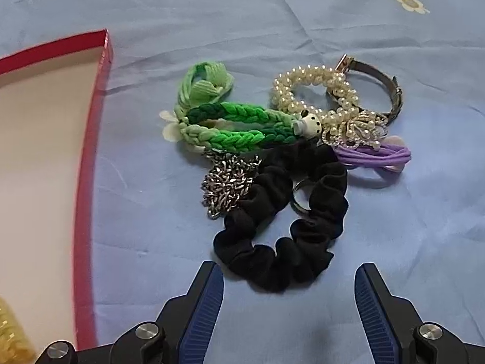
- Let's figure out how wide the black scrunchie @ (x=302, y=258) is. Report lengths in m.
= 0.049
